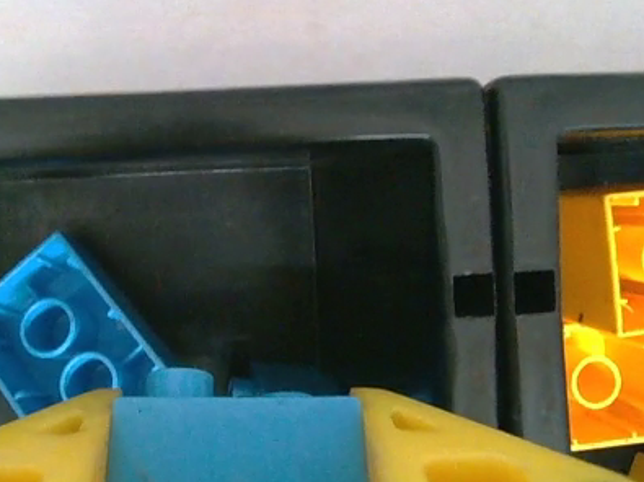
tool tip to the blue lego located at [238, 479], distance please The blue lego located at [238, 479] lies roughly 17 millimeters from the fingertips.
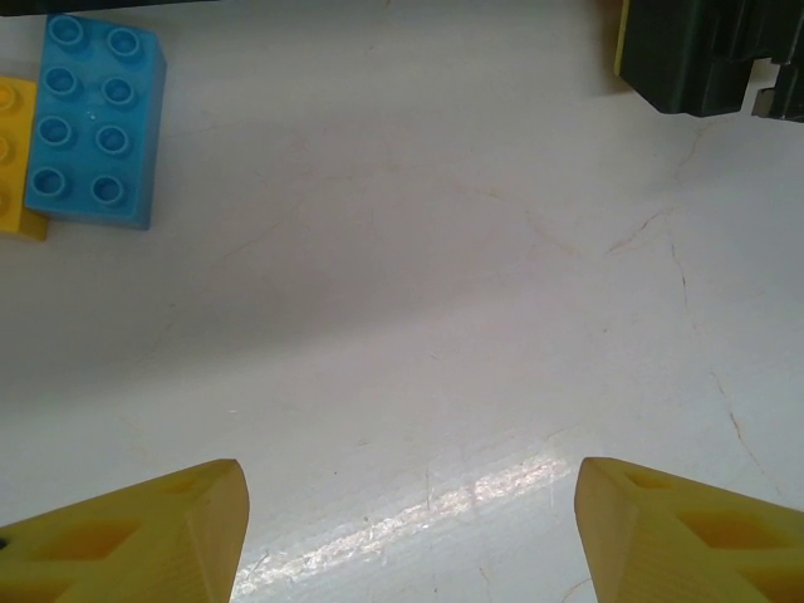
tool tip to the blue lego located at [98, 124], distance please The blue lego located at [98, 124] lies roughly 149 millimeters from the fingertips.
